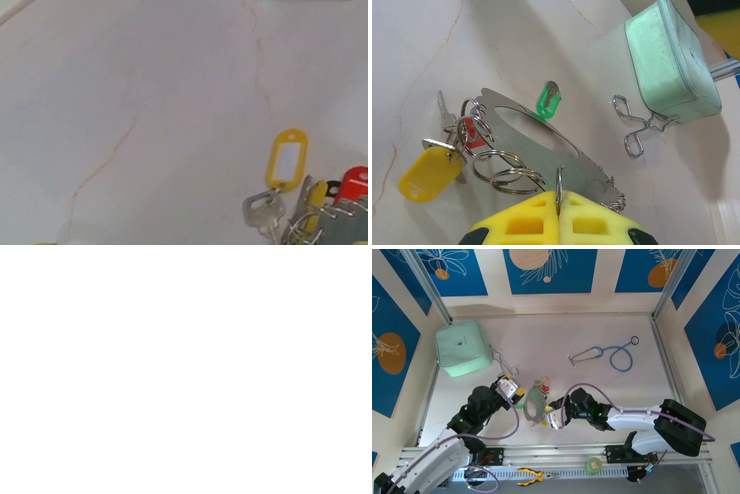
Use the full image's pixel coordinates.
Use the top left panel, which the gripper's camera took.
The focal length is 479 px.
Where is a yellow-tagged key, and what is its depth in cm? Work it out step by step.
Location: (285, 158)
Endpoints: (270, 156), (304, 163)
Size in the image = √((304 − 270)² + (163 − 156)²) = 35 px
Real size ≈ 2.2 cm
Depth = focal length × real size / size in the image = 479 × 2.2 / 35 = 30.1 cm
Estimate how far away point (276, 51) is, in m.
0.381
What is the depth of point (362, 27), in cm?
36.8
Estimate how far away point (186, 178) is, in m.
0.328
